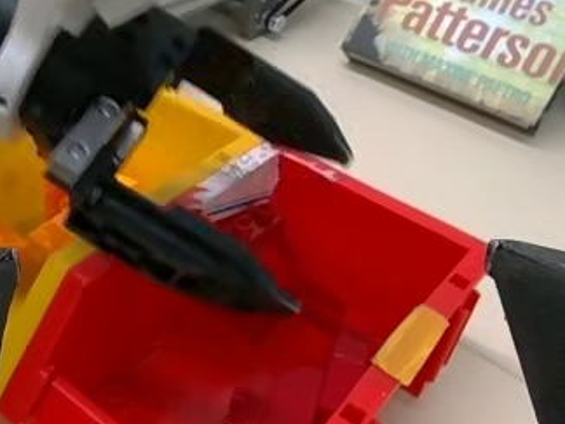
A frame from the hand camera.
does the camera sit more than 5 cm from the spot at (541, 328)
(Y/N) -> Y.
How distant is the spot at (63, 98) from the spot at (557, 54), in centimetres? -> 44.3 cm
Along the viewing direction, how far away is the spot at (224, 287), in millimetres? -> Close to 246 mm.
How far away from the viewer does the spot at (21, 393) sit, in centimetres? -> Roughly 25.5 cm from the viewpoint.
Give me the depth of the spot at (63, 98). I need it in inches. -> Maybe 8.5 in.
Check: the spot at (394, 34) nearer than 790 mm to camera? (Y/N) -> Y.
